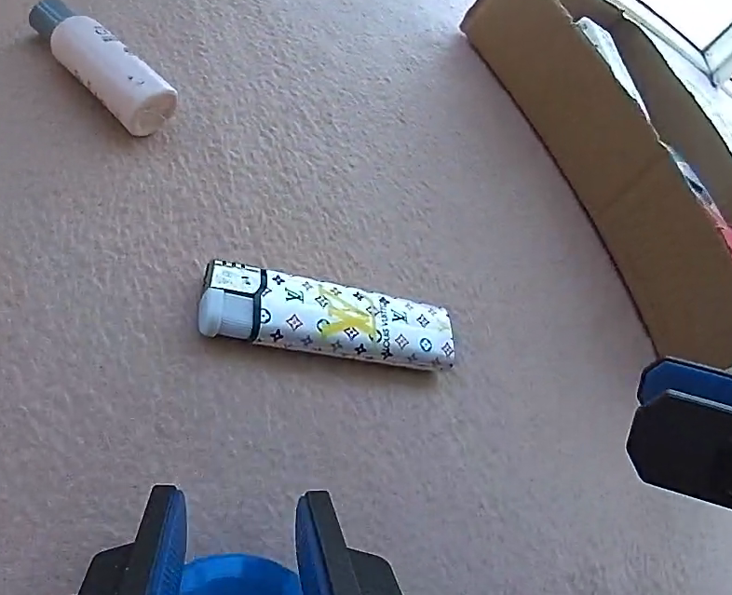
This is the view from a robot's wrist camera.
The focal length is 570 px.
> Find the distance between the spot at pixel [557, 510] and the camera. I need it in centimetres. A rough figure will do. Just the number.
19
> What's the z-distance of the spot at pixel [555, 304] from the camera? I need it in centimetres. A rough figure will do. Just the number.
25
> Could you figure out which of the spot at pixel [409, 301] and the spot at pixel [221, 530] is farther away?
spot at pixel [409, 301]
> How far does the spot at pixel [616, 186] lie from the point of view of this shot? I need it in centimetres. A rough figure will do. Just the number.
29
> Find the depth of the spot at pixel [118, 569]. I need it in centimetres. A rough figure will do. Just the number.
8
> Depth reading at the spot at pixel [668, 363]? I need it in centimetres. A rough figure will do. Just the number.
15
